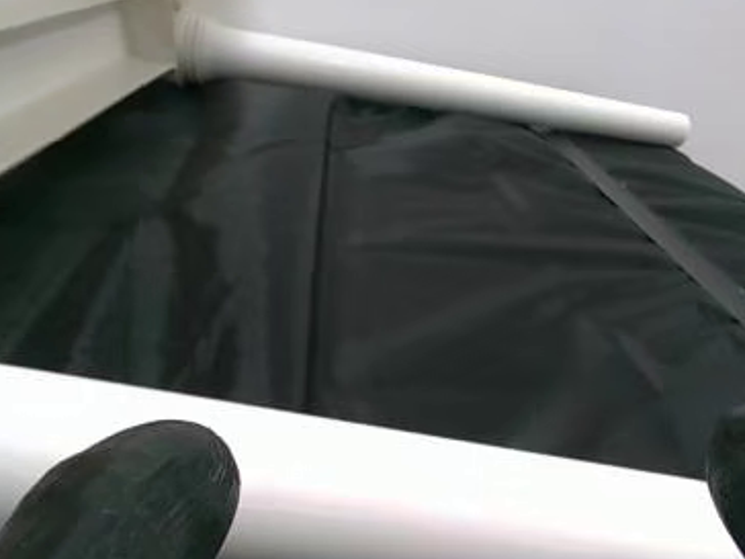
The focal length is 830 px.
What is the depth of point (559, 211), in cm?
41.1
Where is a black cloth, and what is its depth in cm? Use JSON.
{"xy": [316, 252], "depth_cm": 31.9}
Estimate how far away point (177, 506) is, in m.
0.083
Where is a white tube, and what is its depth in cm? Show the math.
Location: (211, 52)
Opposite edges: (178, 43), (671, 144)
Size in pixels = √((671 − 178)² + (144 − 43)²) = 503 px
True size ≈ 35.7 cm
Distance from the camera = focal length × true size ÷ size in pixels = 830 × 35.7 ÷ 503 = 58.9 cm
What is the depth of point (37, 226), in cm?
29.0
